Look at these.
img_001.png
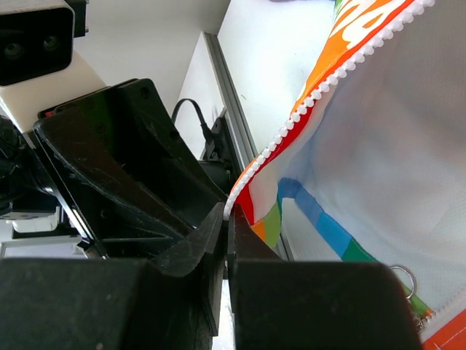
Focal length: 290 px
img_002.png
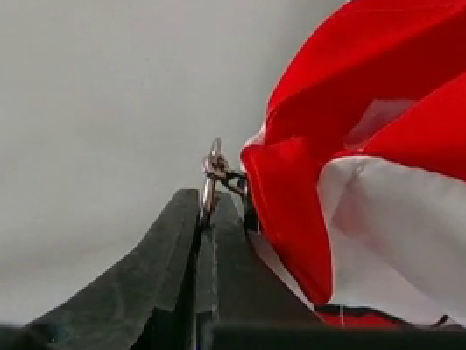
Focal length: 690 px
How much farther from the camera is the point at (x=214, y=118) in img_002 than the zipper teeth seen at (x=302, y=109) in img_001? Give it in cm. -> 64.6 cm.
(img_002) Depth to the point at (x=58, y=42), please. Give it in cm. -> 64.3 cm.
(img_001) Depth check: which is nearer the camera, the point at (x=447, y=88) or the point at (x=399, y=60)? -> The point at (x=447, y=88).
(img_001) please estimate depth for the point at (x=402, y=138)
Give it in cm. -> 18.5 cm.
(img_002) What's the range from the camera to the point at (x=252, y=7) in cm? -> 67.4 cm.
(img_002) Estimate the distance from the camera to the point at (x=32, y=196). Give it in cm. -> 74.3 cm.
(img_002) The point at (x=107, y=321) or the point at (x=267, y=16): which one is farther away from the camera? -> The point at (x=267, y=16).
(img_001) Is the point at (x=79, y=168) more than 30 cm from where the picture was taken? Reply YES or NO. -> NO.
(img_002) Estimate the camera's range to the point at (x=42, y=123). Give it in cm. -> 69.1 cm.
